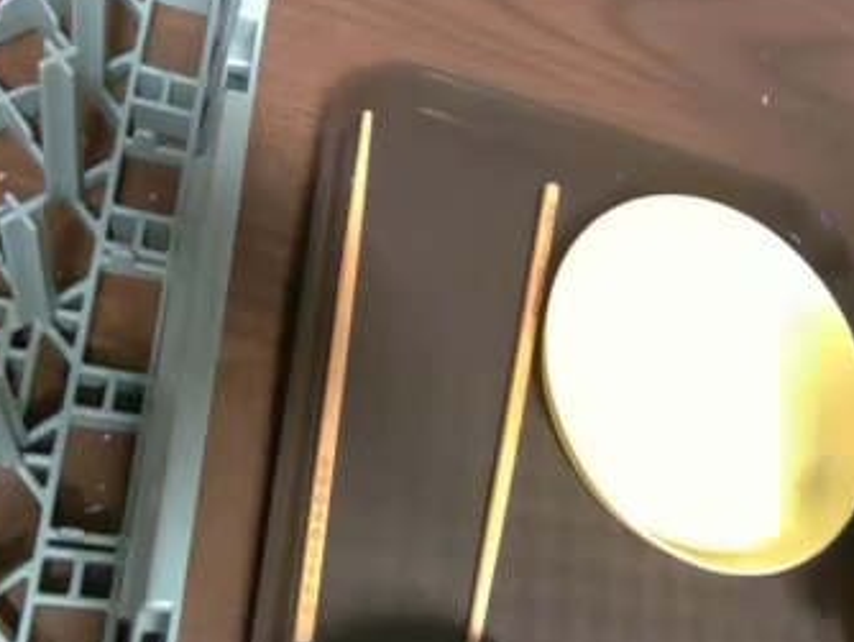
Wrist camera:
how wide would u say the yellow plate is
Answer in cm. No need to be exact. -> That'd be about 18 centimetres.
